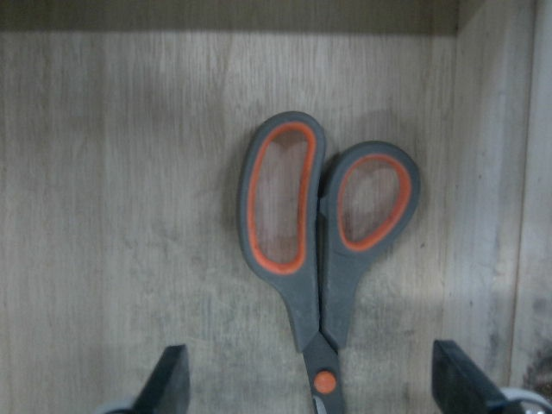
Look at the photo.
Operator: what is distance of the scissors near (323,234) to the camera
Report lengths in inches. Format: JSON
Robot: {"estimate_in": 6.9}
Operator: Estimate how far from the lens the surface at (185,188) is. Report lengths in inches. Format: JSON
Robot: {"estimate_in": 6.9}
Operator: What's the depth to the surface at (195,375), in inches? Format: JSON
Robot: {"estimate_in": 7.3}
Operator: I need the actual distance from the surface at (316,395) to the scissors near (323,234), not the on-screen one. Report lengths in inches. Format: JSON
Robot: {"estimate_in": 3.0}
